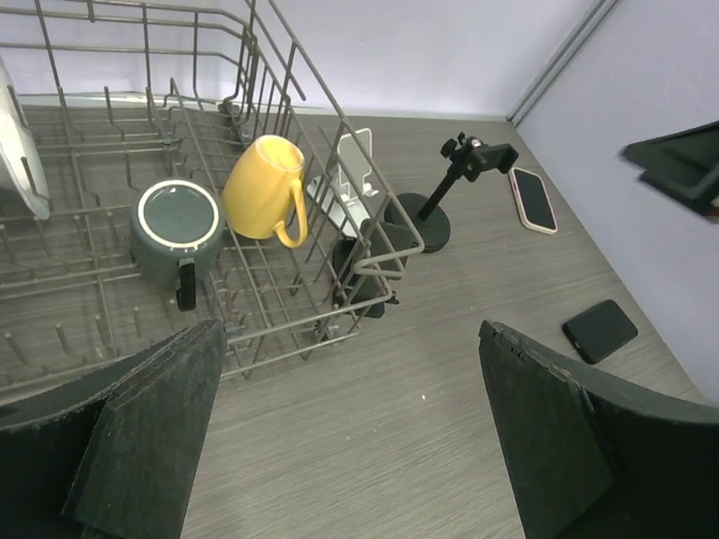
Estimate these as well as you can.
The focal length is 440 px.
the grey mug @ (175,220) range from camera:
40.8 cm
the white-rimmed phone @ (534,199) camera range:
85.3 cm
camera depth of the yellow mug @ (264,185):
46.8 cm
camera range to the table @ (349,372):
52.9 cm
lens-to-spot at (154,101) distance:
63.8 cm
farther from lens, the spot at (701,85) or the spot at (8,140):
the spot at (701,85)
